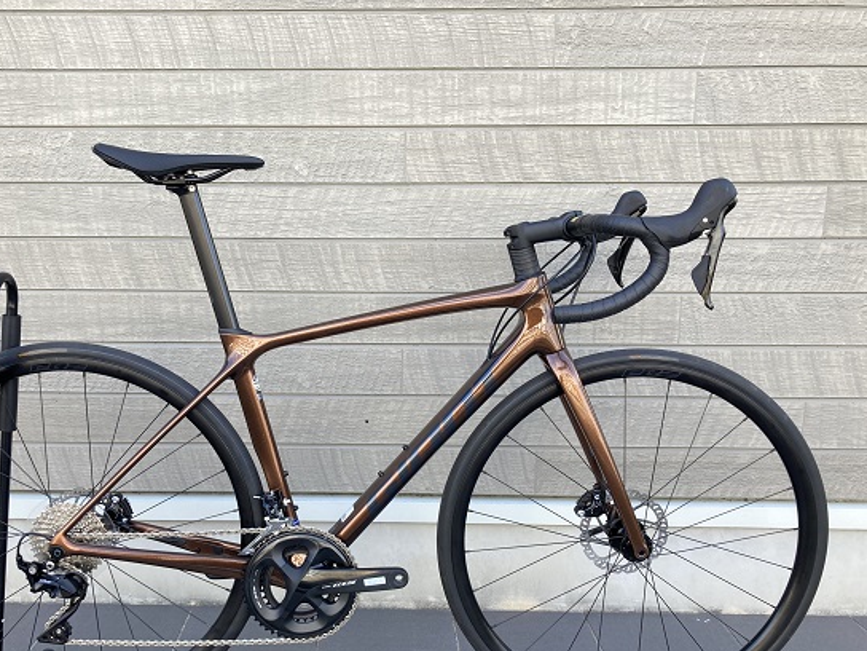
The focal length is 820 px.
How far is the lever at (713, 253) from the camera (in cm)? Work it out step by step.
Edges: (732, 200), (709, 310)
Real size ≈ 15.5 cm
Size in the image = √((732 - 709)² + (310 - 200)²) = 112 px
Distance from the camera = focal length · real size / size in the image = 820 · 15.5 / 112 = 113.5 cm
